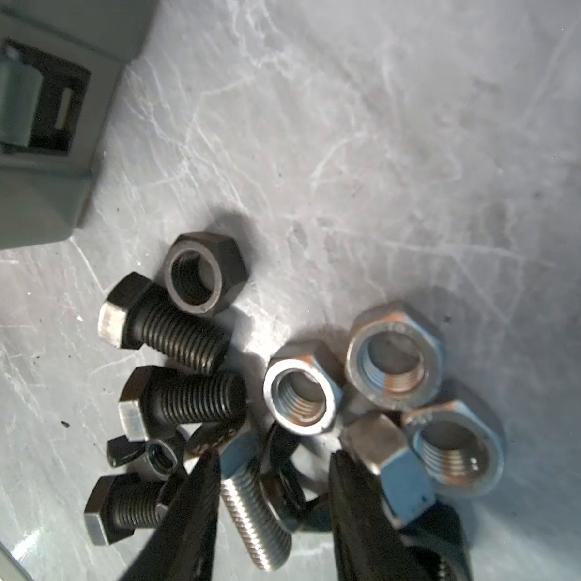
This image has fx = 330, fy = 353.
If the robot picked up the silver nut located at 396,356, which horizontal direction would it need to carry it to reach the silver screw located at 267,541? left
To bring the black nut located at 195,295 to the silver nut located at 396,356, should the robot move it toward the left or the right side of the image? right
in the photo, does the silver screw have to go down or up to get to the black nut located at 195,295? up
Is the silver screw down or up from the silver nut located at 396,356 as it appears in the image? down
